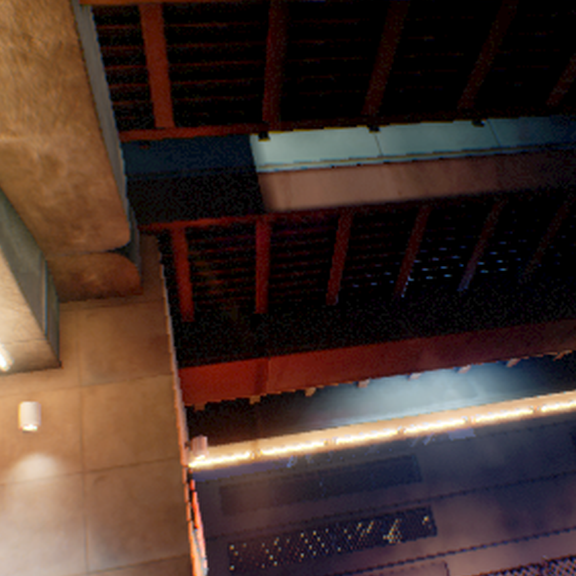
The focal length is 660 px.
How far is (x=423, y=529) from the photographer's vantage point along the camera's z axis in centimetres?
3531

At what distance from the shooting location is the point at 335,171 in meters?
14.2

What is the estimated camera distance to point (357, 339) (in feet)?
52.2

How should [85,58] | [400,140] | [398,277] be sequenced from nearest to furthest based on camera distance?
[85,58] < [400,140] < [398,277]

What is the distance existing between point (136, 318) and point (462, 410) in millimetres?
13207

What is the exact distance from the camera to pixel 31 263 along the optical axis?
32.7 ft

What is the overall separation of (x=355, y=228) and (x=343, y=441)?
9.39 m

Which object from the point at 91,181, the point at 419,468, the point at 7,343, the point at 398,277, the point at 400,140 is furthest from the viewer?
the point at 419,468

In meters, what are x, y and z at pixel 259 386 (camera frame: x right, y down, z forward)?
(-0.69, 2.58, 16.72)

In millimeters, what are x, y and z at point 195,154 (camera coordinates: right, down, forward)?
(-1890, -2731, 14132)

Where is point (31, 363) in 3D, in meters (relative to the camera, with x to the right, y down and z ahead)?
(-4.16, 1.29, 10.89)

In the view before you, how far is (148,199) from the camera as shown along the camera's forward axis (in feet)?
44.0

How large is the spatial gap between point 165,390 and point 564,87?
29.2 feet

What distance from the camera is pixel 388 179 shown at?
14210 millimetres

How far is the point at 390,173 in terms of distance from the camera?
563 inches

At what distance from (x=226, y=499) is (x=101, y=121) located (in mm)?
30786

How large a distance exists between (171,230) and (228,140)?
2516mm

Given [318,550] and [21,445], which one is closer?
[21,445]

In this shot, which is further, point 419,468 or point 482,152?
point 419,468

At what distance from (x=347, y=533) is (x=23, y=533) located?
28133 mm

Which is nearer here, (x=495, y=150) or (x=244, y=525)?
(x=495, y=150)

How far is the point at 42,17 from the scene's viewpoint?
22.0ft

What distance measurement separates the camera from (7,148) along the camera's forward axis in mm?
8006
